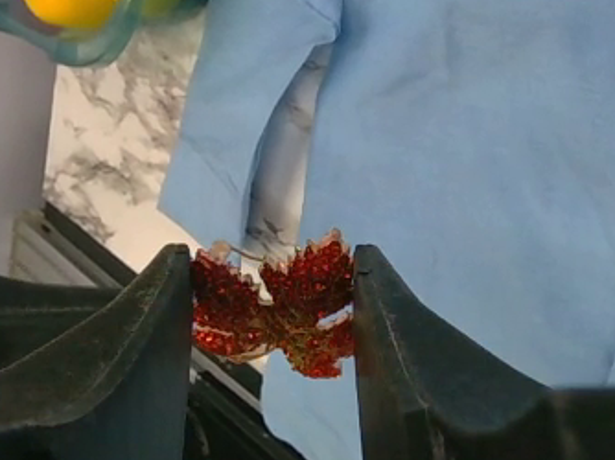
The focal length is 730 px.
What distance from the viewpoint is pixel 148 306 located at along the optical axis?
0.358ft

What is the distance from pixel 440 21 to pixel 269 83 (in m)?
0.114

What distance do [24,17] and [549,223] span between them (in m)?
0.374

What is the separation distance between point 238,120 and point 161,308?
0.335 meters

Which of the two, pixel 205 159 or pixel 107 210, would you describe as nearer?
pixel 205 159

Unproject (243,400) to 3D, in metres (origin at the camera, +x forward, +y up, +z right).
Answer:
(0.525, -0.120, -0.045)

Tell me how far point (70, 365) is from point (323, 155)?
1.113 ft

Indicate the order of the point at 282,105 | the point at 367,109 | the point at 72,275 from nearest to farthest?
the point at 367,109 < the point at 282,105 < the point at 72,275

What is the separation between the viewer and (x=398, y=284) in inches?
4.69

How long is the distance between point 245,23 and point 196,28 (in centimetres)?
6.5

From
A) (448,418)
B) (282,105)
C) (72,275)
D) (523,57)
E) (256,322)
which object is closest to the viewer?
(448,418)

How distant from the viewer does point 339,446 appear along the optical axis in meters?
0.450

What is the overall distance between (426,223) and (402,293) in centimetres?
27.1

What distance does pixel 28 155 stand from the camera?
0.673 metres

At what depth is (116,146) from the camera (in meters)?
0.570

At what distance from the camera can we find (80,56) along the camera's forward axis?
1.432 ft

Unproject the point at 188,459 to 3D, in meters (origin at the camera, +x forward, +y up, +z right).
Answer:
(0.522, -0.160, -0.084)

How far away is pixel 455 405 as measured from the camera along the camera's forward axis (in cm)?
7.1

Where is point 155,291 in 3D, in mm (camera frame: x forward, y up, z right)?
(116, -10, -24)

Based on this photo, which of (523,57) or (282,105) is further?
(282,105)

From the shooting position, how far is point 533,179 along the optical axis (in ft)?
1.101

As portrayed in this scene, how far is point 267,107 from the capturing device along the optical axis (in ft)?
1.322

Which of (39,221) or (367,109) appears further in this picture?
(39,221)
